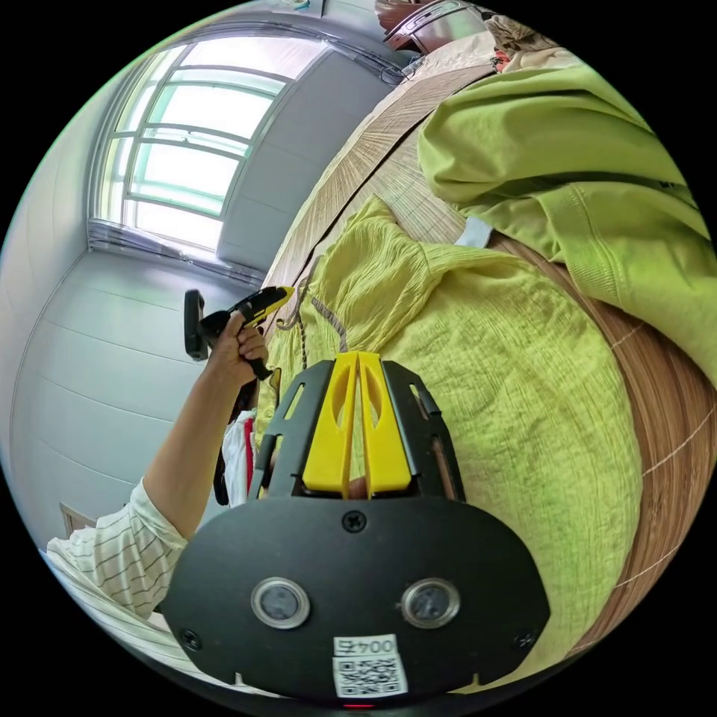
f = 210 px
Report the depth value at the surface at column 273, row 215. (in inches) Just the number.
76.6
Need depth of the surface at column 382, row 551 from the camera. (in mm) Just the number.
38
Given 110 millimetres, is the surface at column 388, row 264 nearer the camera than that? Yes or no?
No
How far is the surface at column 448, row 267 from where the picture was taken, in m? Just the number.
0.166
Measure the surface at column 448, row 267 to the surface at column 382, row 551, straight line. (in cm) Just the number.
19.9
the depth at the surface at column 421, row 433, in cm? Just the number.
7.4
